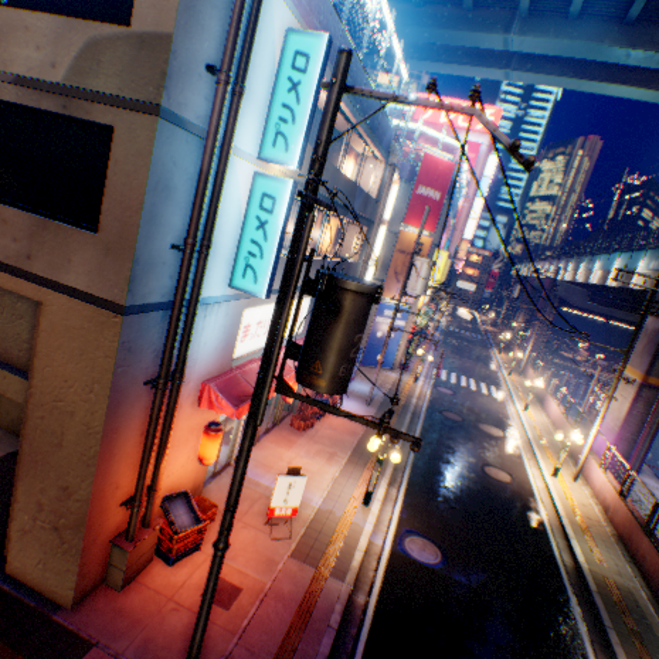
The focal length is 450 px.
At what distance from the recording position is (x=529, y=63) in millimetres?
35077

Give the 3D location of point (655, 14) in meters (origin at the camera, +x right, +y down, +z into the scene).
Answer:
(19.08, -18.49, 27.38)

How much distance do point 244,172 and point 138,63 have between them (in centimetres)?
300

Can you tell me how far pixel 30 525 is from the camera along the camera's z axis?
8.16m

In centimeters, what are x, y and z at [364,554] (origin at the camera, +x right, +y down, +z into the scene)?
(92, 604, 1221)

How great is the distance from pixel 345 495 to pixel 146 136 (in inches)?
461

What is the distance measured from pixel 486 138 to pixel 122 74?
76.5 meters

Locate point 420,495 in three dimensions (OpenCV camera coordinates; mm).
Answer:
(3159, 5853, 16141)

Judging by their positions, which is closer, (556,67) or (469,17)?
(469,17)

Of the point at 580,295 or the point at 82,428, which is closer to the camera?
the point at 82,428

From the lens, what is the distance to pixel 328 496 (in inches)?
553

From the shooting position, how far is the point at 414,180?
2723 centimetres

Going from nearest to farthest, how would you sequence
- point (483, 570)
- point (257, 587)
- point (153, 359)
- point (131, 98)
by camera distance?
point (131, 98), point (153, 359), point (257, 587), point (483, 570)

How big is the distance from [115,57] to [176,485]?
8.75 meters

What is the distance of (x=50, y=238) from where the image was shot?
23.7 ft

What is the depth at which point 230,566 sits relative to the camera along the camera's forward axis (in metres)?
10.2

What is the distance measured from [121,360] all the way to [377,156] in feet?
51.7

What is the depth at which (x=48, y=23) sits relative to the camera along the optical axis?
672 centimetres

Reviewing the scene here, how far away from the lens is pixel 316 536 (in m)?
12.1

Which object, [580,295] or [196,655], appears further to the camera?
[580,295]

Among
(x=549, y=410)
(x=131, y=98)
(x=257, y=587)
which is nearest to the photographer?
(x=131, y=98)

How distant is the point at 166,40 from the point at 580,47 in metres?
32.8

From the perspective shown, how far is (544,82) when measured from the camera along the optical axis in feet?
118
